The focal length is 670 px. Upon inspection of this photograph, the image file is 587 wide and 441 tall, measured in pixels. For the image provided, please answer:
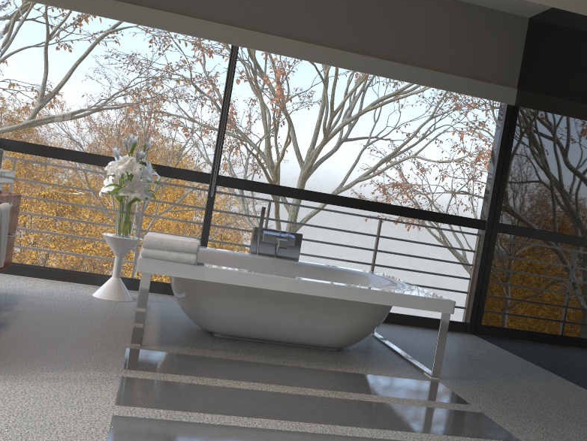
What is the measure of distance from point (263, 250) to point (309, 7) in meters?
2.17

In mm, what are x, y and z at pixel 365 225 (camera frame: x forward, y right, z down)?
(7709, 833, 62)

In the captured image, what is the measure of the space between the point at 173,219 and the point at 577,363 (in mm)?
5640

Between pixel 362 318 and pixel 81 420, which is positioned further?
pixel 362 318

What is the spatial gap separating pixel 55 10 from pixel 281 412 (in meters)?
6.32

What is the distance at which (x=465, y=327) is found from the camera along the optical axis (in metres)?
6.25

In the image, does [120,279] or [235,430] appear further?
[120,279]

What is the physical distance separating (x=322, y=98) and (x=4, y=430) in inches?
692

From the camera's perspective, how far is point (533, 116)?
582 centimetres

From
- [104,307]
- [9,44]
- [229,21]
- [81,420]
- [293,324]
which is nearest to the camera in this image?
[81,420]

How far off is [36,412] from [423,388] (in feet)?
7.26

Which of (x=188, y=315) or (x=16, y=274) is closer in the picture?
(x=188, y=315)

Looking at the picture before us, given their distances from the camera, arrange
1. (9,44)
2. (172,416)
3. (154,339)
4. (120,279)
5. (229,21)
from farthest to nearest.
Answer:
(9,44), (229,21), (120,279), (154,339), (172,416)

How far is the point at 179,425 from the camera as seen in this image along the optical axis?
264cm

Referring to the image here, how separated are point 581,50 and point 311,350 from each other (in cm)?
321

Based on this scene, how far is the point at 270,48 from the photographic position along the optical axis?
571 cm

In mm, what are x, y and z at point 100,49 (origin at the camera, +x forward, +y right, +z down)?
(7520, -2164, -1908)

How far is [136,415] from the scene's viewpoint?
8.78 feet

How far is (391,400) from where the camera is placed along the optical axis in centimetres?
351

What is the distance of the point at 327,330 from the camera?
170 inches

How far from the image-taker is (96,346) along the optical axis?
3633 mm

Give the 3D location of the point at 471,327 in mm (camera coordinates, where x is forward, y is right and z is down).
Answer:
(6238, 1682, 1006)

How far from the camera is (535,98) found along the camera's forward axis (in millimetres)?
5833
